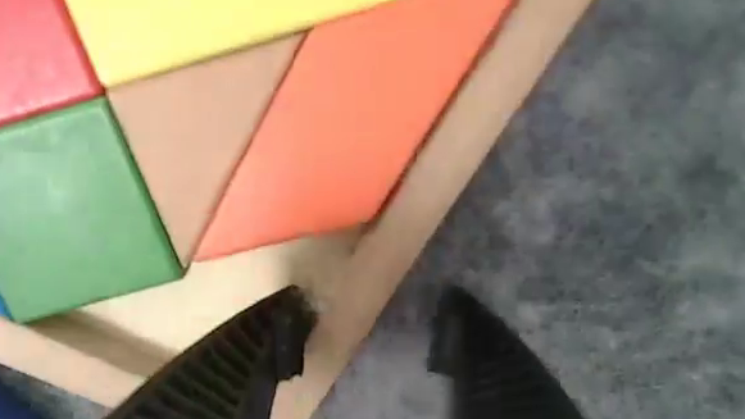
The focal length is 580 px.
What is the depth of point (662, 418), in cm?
13.1
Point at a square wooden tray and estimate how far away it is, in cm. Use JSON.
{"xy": [453, 151], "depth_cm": 10.5}
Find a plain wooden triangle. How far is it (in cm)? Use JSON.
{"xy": [200, 118], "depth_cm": 10.3}
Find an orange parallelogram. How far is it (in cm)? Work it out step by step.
Position in the image: (360, 124)
Endpoints: (290, 66), (417, 150)
Size in the image = sqrt((417 - 290)^2 + (150 - 66)^2) = 152 px
Physical size: about 2.7 cm
Distance from the camera = focal length * physical size / size in the image = 580 * 2.7 / 152 = 10.3 cm
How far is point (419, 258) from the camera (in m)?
0.118
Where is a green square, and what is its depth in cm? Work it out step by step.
Position in the image: (46, 208)
Endpoints: (10, 124), (89, 302)
Size in the image = sqrt((89 - 10)^2 + (302 - 124)^2) = 195 px
Physical size: about 3.7 cm
Distance from the camera = focal length * physical size / size in the image = 580 * 3.7 / 195 = 11.0 cm
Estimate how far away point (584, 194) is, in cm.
11.3
